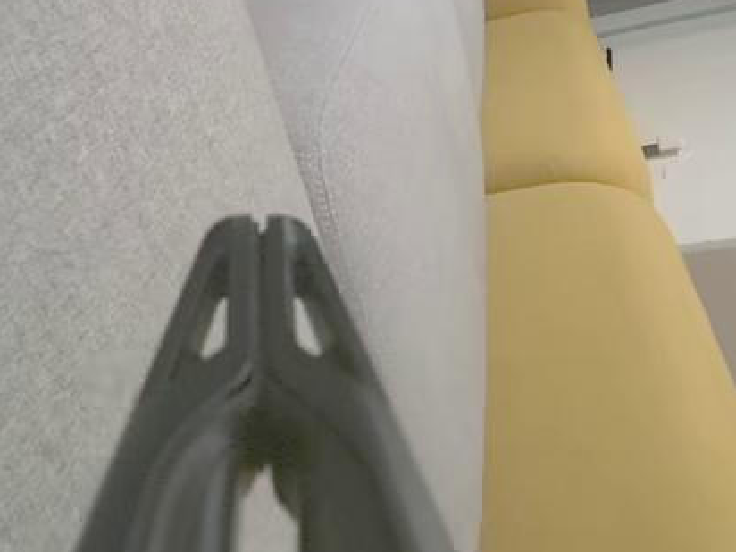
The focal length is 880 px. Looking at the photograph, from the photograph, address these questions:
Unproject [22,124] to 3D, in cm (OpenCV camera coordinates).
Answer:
(-7.6, -3.3, 18.3)

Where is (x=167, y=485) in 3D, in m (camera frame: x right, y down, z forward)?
(-0.016, 0.016, 0.069)

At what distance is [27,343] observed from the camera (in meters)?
0.177

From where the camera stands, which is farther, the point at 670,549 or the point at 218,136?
the point at 670,549

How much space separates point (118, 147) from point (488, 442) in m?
0.992

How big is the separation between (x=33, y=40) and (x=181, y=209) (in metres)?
0.077

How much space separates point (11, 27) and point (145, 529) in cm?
15.3

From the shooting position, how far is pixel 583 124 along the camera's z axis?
1949mm

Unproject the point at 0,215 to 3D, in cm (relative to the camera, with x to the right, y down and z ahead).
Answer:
(-7.5, -1.2, 17.2)

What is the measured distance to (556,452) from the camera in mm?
1129

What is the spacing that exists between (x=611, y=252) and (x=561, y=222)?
137 mm

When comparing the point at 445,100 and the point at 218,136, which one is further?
the point at 445,100

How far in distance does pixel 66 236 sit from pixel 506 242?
1.443 meters

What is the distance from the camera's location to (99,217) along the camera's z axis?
0.208m

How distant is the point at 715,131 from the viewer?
8.197 feet

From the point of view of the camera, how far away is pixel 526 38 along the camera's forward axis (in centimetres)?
253.9

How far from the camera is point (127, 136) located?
0.228 meters

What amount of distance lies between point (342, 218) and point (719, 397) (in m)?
0.781

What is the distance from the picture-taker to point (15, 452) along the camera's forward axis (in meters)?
0.169

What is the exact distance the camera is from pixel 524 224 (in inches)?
65.12
